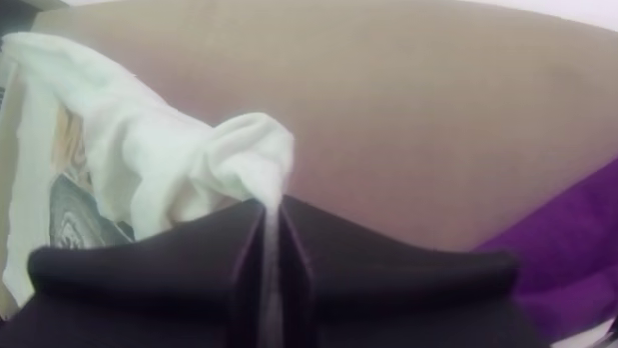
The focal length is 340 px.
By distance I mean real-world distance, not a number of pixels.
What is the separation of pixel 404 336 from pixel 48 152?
0.519 meters

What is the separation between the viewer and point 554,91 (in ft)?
0.527

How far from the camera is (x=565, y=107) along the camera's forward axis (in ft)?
0.517

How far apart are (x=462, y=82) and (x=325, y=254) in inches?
6.76

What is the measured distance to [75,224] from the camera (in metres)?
0.334

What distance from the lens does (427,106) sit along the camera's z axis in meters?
0.195

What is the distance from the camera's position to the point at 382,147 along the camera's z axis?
0.205 meters

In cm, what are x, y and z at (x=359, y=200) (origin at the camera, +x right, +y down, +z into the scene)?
(3.1, 1.7, 20.8)

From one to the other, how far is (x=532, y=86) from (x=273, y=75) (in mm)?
178

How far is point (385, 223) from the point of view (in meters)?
0.201

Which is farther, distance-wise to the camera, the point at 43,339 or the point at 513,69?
the point at 513,69

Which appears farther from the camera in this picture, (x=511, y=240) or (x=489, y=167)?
(x=489, y=167)

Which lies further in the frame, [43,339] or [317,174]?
[317,174]

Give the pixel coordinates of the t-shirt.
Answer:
(144, 144)

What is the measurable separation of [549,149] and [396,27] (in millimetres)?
125

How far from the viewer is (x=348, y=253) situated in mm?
56

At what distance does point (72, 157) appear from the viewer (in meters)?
0.351

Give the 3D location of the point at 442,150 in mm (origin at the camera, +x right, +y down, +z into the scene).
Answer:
(78, -11, 190)
